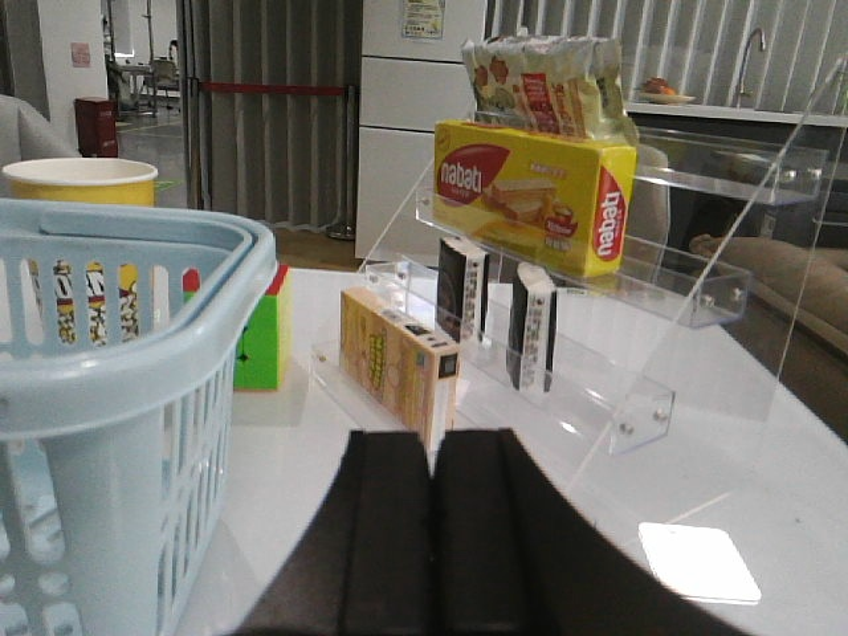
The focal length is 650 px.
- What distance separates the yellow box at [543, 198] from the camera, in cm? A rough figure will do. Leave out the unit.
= 48
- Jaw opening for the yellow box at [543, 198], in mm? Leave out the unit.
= 94
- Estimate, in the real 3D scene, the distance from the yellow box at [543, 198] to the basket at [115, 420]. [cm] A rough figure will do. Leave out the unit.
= 35
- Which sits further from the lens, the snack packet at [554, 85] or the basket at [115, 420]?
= snack packet
